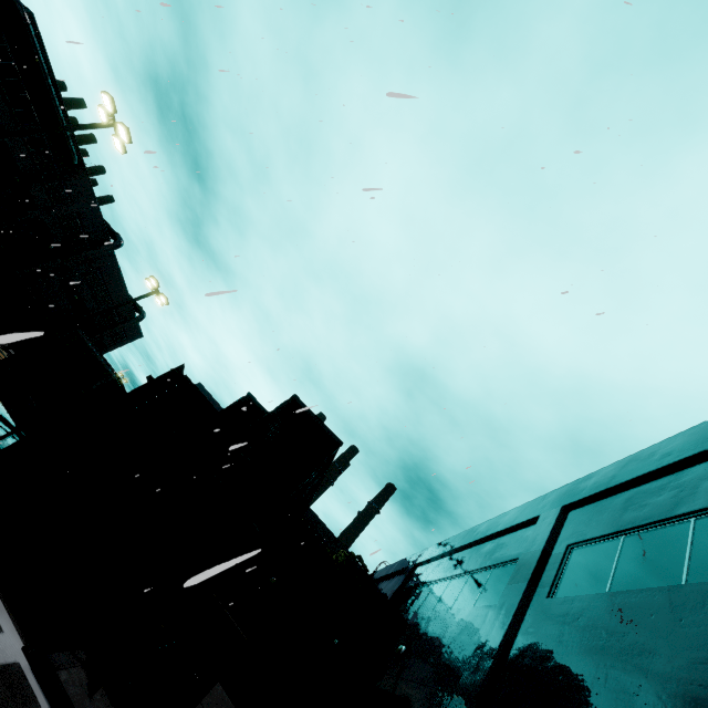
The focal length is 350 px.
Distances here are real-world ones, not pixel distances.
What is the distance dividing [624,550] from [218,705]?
20238 mm

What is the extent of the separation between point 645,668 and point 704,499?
306 cm

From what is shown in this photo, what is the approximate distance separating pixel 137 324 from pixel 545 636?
64.6 m

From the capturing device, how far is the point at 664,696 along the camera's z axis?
4367 mm

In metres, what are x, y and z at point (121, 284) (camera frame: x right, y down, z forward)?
(-33.22, -9.86, 50.50)

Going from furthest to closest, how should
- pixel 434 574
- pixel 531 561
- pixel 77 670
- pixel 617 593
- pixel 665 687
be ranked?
pixel 434 574 → pixel 531 561 → pixel 77 670 → pixel 617 593 → pixel 665 687

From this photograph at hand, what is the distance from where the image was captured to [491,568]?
11.2 meters

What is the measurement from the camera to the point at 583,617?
6.40m

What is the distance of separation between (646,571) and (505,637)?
320 centimetres

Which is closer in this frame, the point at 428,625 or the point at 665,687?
the point at 665,687

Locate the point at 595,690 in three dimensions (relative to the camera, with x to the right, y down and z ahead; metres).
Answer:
(3.52, 4.91, 5.16)

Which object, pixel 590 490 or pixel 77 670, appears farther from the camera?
pixel 590 490

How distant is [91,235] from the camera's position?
43.1 meters

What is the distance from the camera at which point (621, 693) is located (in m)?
4.83

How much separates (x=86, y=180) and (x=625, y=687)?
53.1 m

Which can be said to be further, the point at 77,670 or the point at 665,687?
the point at 77,670

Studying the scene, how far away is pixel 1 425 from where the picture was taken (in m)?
15.4

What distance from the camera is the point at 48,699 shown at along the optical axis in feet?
19.6

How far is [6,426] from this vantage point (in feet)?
52.3

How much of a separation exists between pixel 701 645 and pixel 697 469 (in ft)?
11.7

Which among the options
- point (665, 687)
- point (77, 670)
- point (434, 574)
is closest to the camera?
point (665, 687)

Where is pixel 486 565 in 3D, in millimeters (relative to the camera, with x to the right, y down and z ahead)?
(4277, 6854, 11453)

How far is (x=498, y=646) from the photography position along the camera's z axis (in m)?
7.41
